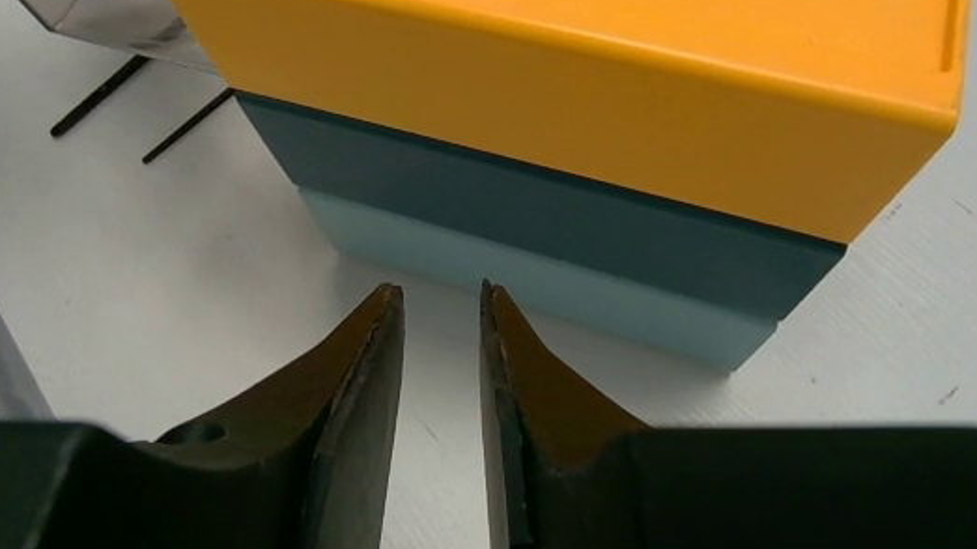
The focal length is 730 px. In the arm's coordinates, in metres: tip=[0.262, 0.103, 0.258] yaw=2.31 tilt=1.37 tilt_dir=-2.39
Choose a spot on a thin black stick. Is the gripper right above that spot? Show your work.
Thin black stick: at (191, 122)
Where the gripper would land: (493, 482)
Error right in the image ≈ -0.195 m
Error up in the image ≈ 0.225 m
Image right, in the arm's axes = (cos(yaw), sin(yaw)) = (cos(2.31), sin(2.31)) = (-0.674, 0.739)
Image up, in the arm's axes = (-sin(yaw), cos(yaw)) = (-0.739, -0.674)
Move = error right × image right + error up × image up = -0.195 × (-0.674, 0.739) + 0.225 × (-0.739, -0.674) = (-0.035, -0.296) m
New position = tip + move = (0.262, 0.103) + (-0.035, -0.296) = (0.227, -0.193) m
Length of the move = √((-0.035)² + (-0.296)²) = 0.298 m
Lined up (within 0.02 m)? 0.298 ≥ 0.02, so no
